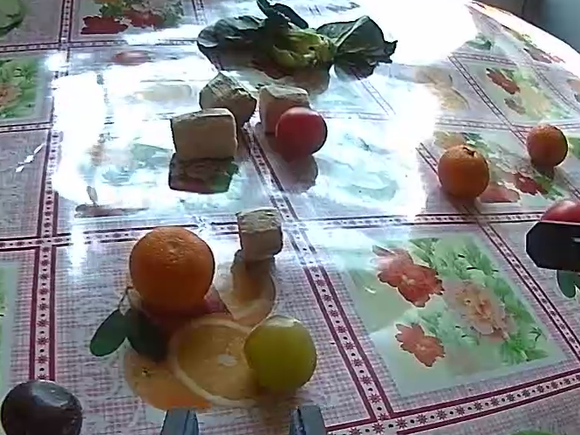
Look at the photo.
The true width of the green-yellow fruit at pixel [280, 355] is 3 cm.
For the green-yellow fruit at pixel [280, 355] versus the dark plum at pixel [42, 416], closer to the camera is the dark plum.
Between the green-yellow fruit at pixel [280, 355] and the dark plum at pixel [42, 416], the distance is 8 cm.
